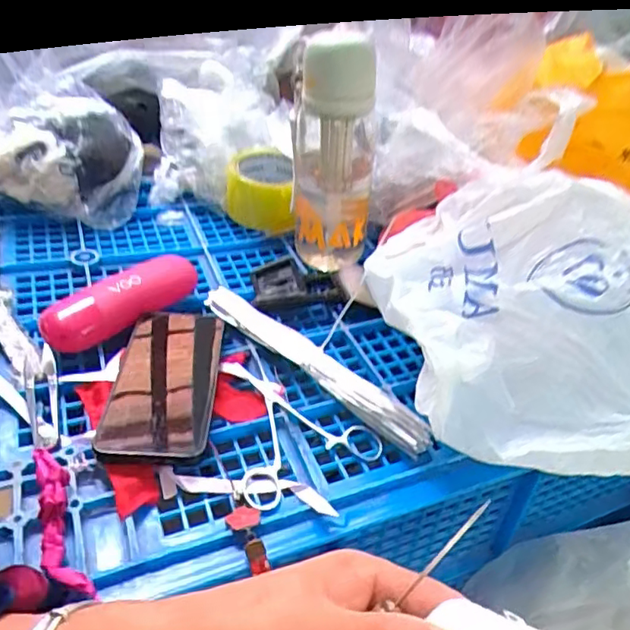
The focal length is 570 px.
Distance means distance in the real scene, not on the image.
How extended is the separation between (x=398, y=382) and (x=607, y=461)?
0.17 meters

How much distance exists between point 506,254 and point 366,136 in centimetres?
21.2

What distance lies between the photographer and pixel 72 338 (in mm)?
493

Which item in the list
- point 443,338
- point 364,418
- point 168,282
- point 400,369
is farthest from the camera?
point 168,282

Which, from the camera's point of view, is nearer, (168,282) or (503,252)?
(503,252)

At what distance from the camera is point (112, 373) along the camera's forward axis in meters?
0.47

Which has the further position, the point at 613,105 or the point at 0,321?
the point at 613,105

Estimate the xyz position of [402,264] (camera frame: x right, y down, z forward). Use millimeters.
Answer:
(74, -42, 481)

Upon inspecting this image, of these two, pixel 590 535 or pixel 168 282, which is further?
pixel 168 282

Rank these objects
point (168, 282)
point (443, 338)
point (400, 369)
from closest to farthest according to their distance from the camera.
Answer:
point (443, 338), point (400, 369), point (168, 282)

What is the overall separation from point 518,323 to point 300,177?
1.004 ft

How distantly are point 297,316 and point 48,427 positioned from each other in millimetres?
254

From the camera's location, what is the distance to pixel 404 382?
50.4cm

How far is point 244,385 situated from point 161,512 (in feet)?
0.41

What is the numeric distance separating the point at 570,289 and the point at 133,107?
1.938 ft

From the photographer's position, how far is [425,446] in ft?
1.39

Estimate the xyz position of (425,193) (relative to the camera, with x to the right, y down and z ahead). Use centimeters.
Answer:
(11.4, -12.5, 59.3)

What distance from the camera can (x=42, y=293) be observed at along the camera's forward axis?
559 mm

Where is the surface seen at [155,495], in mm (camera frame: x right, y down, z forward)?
(-110, 124, 396)

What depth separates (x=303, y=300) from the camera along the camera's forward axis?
0.58 metres

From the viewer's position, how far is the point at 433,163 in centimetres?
56.1

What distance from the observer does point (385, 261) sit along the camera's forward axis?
0.48 meters

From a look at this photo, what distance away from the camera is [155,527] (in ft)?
1.25
